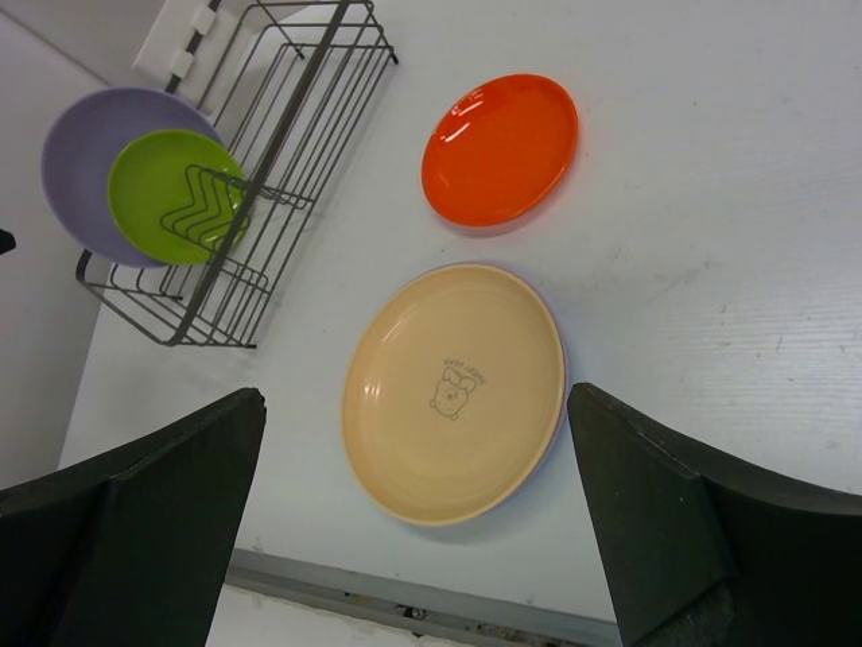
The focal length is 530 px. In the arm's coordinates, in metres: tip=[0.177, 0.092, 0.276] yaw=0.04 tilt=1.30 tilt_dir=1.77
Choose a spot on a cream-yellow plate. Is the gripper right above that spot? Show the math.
Cream-yellow plate: pixel (455, 384)
Going straight down, the gripper lands at: (625, 478)
Gap right in the image ≈ -0.113 m
Gap up in the image ≈ 0.077 m
Image right, in the arm's axes = (cos(yaw), sin(yaw)) = (cos(0.04), sin(0.04)) = (0.999, 0.040)
Image up, in the arm's axes = (-sin(yaw), cos(yaw)) = (-0.040, 0.999)
Move = gap right × image right + gap up × image up = -0.113 × (0.999, 0.040) + 0.077 × (-0.040, 0.999) = (-0.116, 0.072) m
Target = tip + move = (0.177, 0.092) + (-0.116, 0.072) = (0.061, 0.164) m
Length of the move = √((-0.116)² + 0.072²) = 0.137 m
Lined up (within 0.02 m)? 0.137 ≥ 0.02, so no
